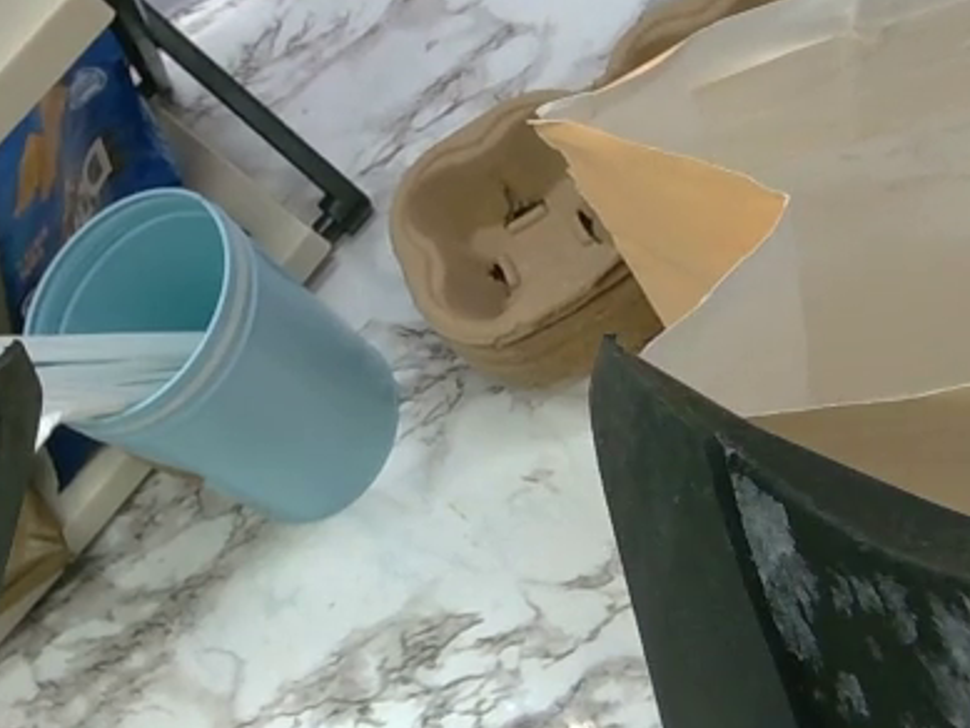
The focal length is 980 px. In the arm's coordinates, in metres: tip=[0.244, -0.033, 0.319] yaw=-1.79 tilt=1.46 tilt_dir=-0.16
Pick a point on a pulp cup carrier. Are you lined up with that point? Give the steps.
Pulp cup carrier: pixel (507, 250)
Where the gripper would land if it went straight down: (699, 669)
Offset right in the image ~ -0.041 m
Offset up in the image ~ 0.173 m
Image right, in the arm's axes = (cos(yaw), sin(yaw)) = (cos(-1.79), sin(-1.79)) = (-0.217, -0.976)
Image up, in the arm's axes = (-sin(yaw), cos(yaw)) = (0.976, -0.217)
Move = offset right * image right + offset up * image up = -0.041 * (-0.217, -0.976) + 0.173 * (0.976, -0.217) = (0.178, 0.002) m
New position = tip + move = (0.244, -0.033) + (0.178, 0.002) = (0.422, -0.031) m
Length of the move = sqrt(0.178**2 + 0.002**2) = 0.178 m
Lined up (within 0.02 m)? 0.178 >= 0.02, so no
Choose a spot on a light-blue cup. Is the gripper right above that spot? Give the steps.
Light-blue cup: pixel (223, 362)
Where the gripper would land if it went straight down: (699, 669)
Offset right in the image ~ -0.133 m
Offset up in the image ~ 0.102 m
Image right, in the arm's axes = (cos(yaw), sin(yaw)) = (cos(-1.79), sin(-1.79)) = (-0.217, -0.976)
Image up, in the arm's axes = (-sin(yaw), cos(yaw)) = (0.976, -0.217)
Move = offset right * image right + offset up * image up = -0.133 * (-0.217, -0.976) + 0.102 * (0.976, -0.217) = (0.128, 0.108) m
New position = tip + move = (0.244, -0.033) + (0.128, 0.108) = (0.372, 0.075) m
Length of the move = sqrt(0.128**2 + 0.108**2) = 0.167 m
Lined up (within 0.02 m)? 0.167 >= 0.02, so no
